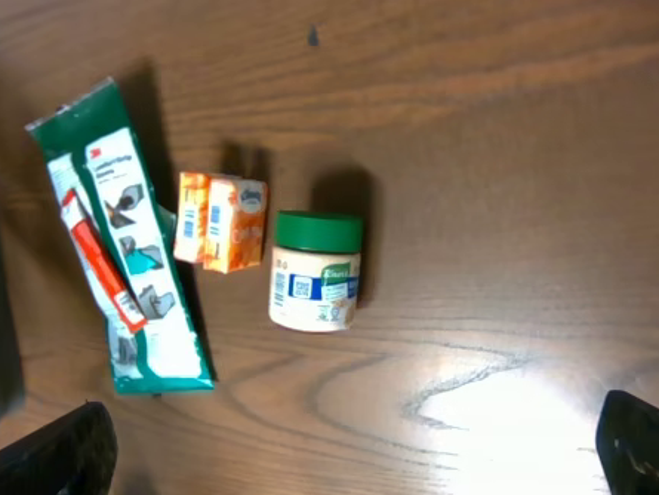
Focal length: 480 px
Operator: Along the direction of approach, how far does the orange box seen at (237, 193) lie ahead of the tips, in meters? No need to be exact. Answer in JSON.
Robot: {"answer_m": 0.29}
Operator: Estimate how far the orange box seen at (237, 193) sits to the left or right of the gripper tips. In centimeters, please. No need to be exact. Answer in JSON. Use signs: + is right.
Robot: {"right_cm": -9}
